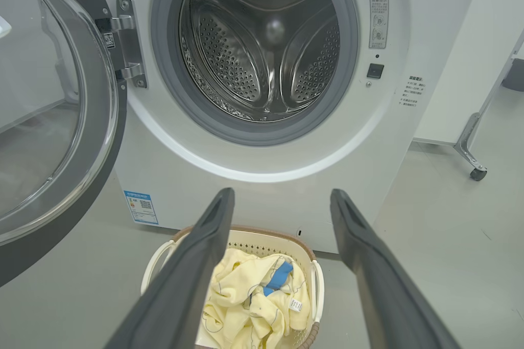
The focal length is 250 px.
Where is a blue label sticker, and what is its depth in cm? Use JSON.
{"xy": [140, 202], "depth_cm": 59.9}
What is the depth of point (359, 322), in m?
0.527
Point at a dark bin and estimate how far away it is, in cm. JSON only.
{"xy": [523, 70], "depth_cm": 259.6}
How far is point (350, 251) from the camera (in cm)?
8.5
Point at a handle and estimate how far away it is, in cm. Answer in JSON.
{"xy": [316, 271], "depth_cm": 44.7}
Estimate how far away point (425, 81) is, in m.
0.378
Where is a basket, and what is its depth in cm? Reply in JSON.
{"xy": [262, 242], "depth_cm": 52.8}
